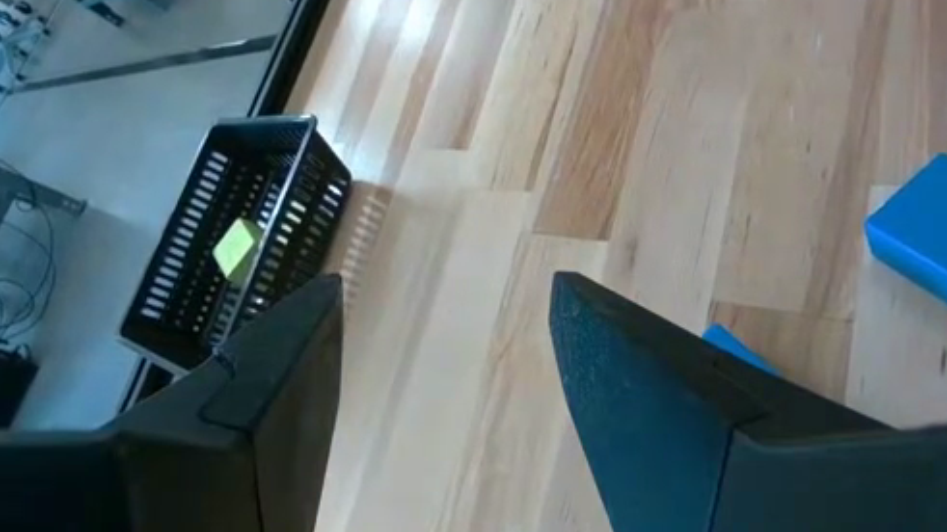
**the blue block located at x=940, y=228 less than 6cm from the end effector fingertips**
no

